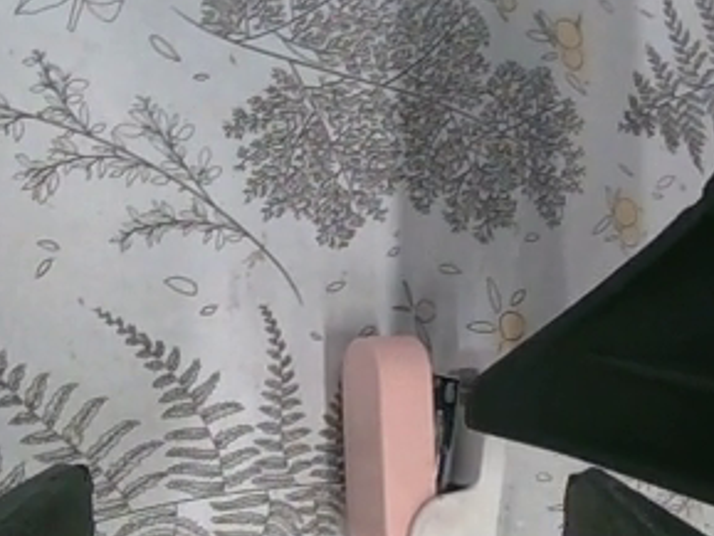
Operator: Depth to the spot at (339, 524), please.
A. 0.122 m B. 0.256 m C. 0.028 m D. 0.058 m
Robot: B.
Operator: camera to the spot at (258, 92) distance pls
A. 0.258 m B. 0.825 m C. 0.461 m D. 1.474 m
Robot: A.
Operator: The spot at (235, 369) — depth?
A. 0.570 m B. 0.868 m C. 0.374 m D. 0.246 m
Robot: D.
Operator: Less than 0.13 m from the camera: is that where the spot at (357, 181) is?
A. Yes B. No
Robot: B.
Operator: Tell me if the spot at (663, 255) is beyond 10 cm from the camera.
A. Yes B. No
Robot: A.
